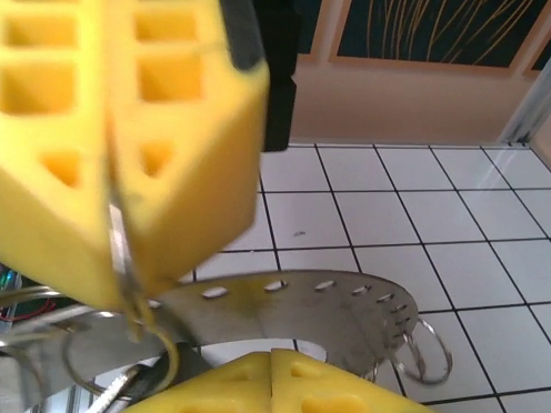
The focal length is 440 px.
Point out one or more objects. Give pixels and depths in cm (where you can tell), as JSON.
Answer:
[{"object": "keyring", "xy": [172, 362]}, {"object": "keys", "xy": [426, 353], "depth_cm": 47.6}]

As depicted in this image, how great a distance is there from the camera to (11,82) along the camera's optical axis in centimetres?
6.3

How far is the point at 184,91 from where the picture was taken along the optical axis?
0.073m

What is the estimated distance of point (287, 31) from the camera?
12.6 cm

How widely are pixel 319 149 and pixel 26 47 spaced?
637 mm

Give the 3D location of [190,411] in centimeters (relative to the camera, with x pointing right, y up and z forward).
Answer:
(-1.4, -3.3, 7.0)

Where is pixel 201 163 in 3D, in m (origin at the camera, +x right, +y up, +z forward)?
(-0.010, 0.006, 0.061)

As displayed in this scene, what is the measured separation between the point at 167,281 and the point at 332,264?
0.489m

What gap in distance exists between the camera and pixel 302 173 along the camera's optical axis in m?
0.648

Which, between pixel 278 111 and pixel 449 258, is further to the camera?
pixel 449 258

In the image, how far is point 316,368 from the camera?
0.081m

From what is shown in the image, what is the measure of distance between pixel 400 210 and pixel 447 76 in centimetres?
27.6

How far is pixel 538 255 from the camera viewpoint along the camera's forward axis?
60.6cm

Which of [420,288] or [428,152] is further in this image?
[428,152]

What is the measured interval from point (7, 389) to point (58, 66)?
68mm

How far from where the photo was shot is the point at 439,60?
2.358 ft

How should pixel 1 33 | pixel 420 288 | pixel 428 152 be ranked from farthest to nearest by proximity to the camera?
pixel 428 152 → pixel 420 288 → pixel 1 33

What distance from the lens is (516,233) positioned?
0.631m
